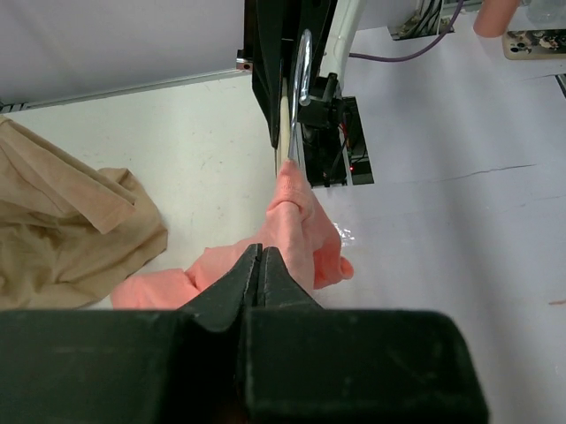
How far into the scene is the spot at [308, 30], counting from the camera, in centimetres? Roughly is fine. ~26 cm.
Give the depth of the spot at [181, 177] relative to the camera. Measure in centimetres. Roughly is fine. ~67 cm.
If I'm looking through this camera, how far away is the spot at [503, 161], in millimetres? ~594 mm.
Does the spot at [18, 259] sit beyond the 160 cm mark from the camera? No.
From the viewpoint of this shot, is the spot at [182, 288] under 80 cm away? Yes.
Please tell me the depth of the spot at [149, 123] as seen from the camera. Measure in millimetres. ~750 mm.
